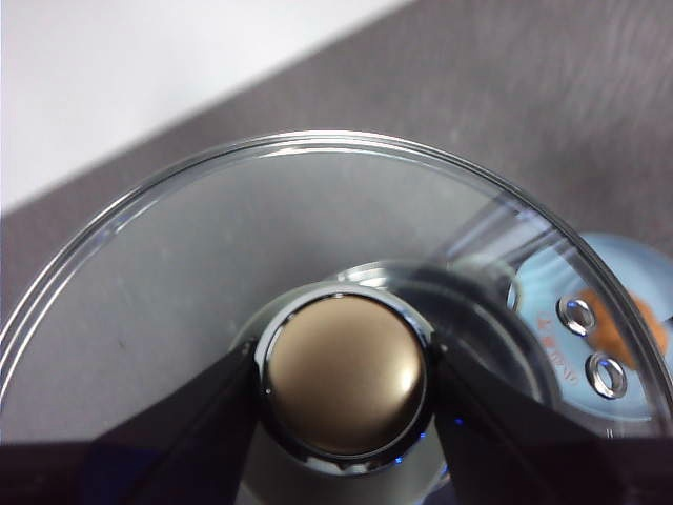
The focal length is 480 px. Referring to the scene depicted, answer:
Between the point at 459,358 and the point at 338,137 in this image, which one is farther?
the point at 338,137

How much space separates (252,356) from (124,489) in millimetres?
54

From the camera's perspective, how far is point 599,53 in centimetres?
70.9

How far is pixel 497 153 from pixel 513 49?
0.20 metres

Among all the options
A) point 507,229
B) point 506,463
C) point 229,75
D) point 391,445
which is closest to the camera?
point 506,463

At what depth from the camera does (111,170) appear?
27.38 inches

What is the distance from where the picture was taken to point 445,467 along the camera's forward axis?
0.13 meters

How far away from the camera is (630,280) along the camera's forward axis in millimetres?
539

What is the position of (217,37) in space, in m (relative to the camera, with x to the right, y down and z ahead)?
(-0.174, -0.296, 0.658)

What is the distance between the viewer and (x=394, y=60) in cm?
74.6

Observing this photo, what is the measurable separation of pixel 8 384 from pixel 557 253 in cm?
19.8

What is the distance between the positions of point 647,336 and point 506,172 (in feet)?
1.63

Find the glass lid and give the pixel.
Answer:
[190,274]

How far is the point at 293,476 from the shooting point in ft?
0.39

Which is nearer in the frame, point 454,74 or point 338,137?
point 338,137

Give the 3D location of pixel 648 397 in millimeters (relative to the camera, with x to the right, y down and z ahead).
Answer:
(102, 48, 161)

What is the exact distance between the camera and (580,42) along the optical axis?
2.374 ft

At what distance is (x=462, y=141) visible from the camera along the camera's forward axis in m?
0.66
